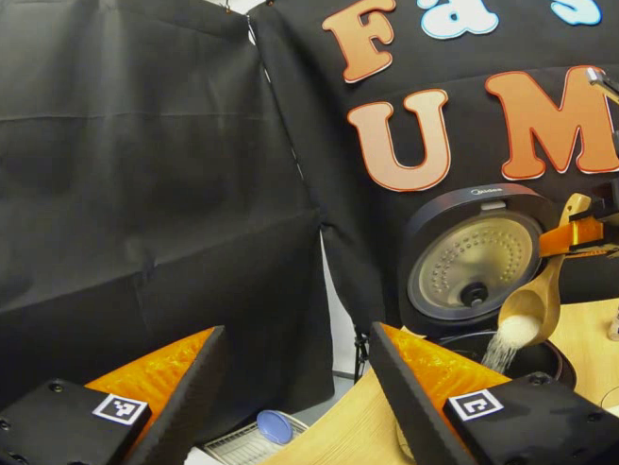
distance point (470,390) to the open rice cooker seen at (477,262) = 13.9 inches.
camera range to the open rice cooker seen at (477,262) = 15.3 inches.
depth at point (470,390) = 3.4 inches.
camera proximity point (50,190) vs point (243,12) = Point (50,190).
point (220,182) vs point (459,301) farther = Point (220,182).
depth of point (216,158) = 31.0 inches.
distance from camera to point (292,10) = 35.5 inches.
